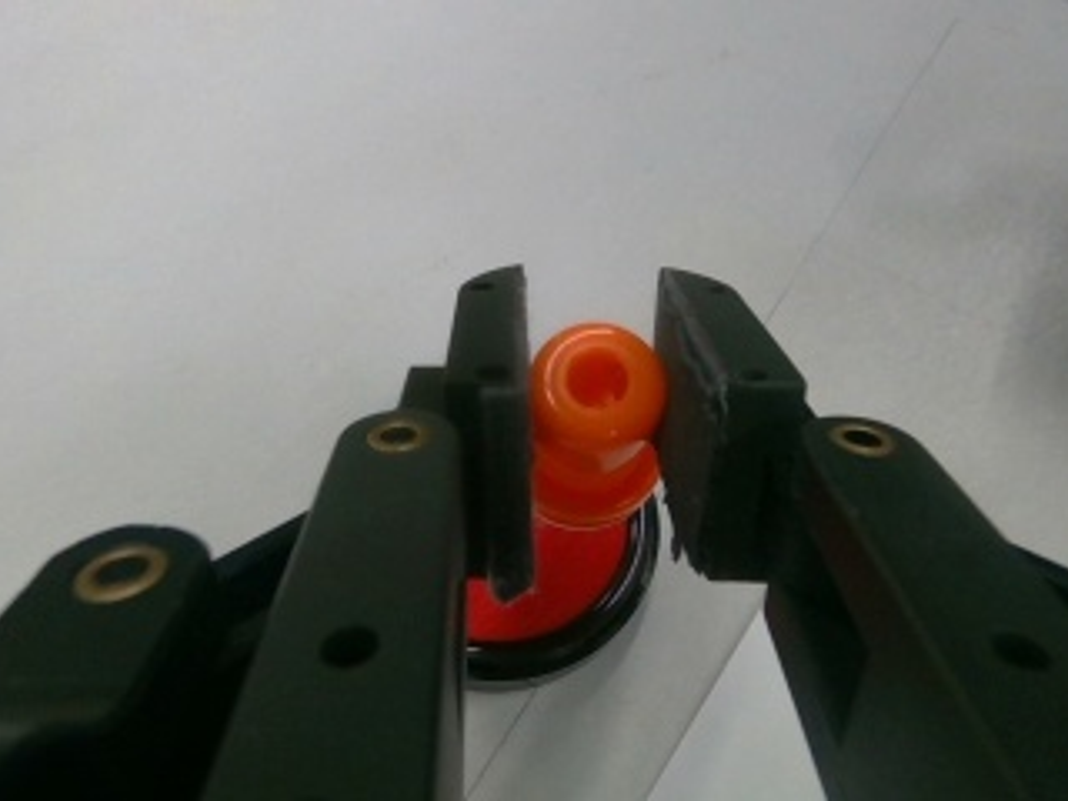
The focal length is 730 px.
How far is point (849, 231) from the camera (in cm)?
23.4
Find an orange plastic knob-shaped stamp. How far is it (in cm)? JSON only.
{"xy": [595, 372], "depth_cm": 10.1}
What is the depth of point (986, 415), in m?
0.197
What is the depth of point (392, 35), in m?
0.272
